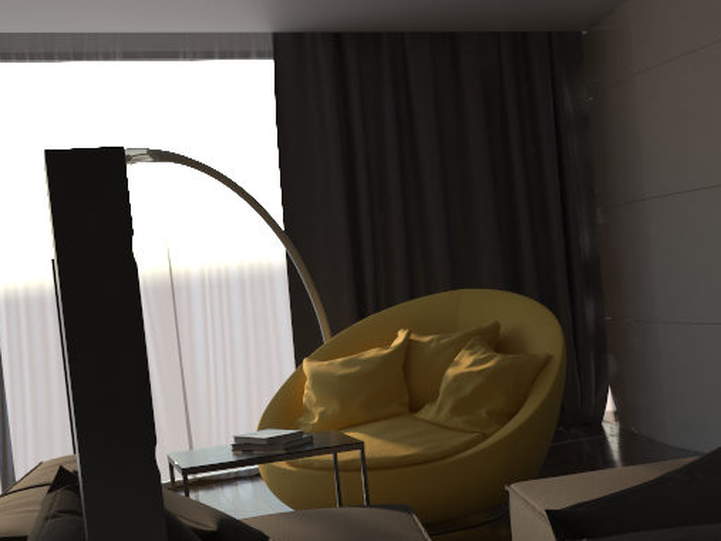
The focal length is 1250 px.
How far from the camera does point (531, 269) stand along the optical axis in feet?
25.4

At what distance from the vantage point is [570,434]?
25.3ft

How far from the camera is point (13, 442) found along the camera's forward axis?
7.09 metres

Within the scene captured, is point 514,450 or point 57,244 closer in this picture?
point 57,244

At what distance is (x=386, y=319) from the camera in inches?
246

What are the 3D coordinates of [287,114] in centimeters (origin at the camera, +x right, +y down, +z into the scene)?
(-40, -88, 729)

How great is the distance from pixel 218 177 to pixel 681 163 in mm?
2371

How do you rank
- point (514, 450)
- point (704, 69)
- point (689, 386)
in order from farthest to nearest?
1. point (689, 386)
2. point (704, 69)
3. point (514, 450)

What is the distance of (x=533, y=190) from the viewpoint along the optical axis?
7842mm

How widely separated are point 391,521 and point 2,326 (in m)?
3.99

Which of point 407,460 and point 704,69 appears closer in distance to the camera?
point 407,460

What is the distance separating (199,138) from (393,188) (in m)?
1.15

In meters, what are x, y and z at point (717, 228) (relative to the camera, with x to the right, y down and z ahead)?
(1.79, -0.22, 6.15)

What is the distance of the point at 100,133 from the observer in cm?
727

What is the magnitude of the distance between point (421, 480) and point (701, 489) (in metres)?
3.12

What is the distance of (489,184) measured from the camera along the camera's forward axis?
7629mm

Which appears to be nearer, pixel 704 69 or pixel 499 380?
pixel 499 380

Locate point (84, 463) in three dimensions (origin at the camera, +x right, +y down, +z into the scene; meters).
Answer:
(-0.26, 0.18, 1.23)

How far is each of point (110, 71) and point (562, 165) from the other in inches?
108

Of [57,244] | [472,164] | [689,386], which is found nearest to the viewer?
[57,244]

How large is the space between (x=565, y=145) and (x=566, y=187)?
0.26 m

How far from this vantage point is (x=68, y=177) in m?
1.24

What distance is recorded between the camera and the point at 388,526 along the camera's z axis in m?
3.53
